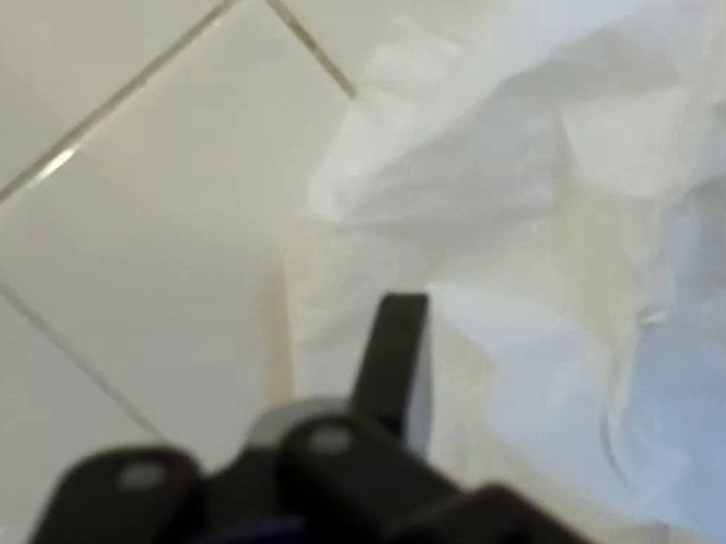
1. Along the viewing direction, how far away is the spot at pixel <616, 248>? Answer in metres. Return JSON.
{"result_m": 0.264}
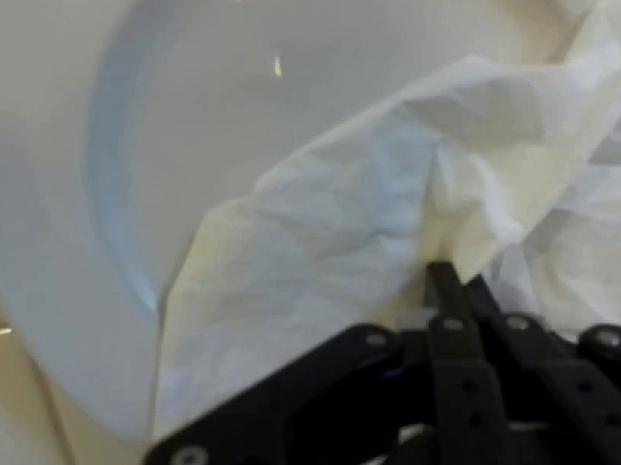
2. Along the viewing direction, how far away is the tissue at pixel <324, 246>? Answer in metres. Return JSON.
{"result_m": 0.171}
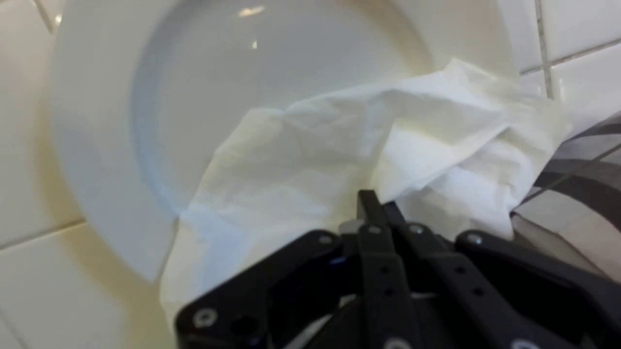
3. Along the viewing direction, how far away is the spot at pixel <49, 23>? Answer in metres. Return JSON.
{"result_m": 0.168}
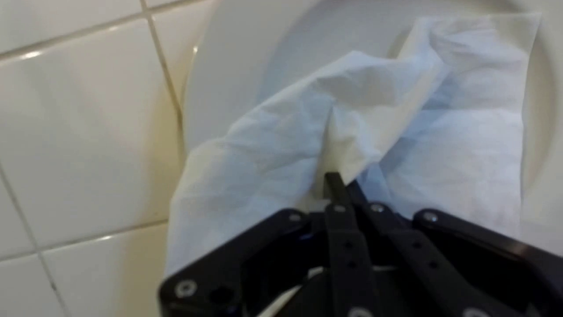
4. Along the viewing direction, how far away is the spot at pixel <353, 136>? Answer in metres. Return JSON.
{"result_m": 0.161}
